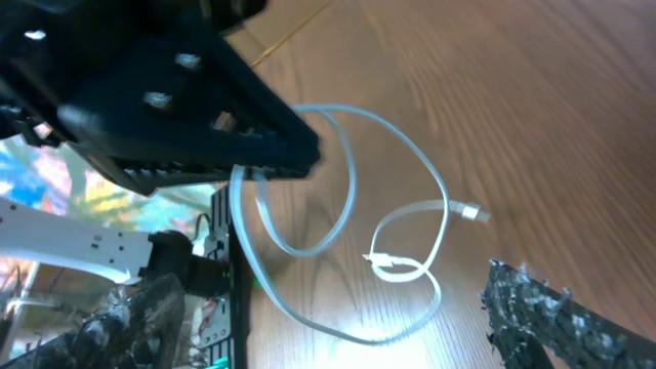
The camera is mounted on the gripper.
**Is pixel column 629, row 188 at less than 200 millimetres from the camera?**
No

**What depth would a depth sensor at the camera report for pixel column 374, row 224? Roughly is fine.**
453 millimetres

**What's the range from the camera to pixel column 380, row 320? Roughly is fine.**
394 millimetres

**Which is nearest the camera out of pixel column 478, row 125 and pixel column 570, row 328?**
Pixel column 570, row 328

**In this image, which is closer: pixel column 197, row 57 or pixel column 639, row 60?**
Pixel column 197, row 57

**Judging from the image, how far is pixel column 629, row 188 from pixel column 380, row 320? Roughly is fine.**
282 millimetres

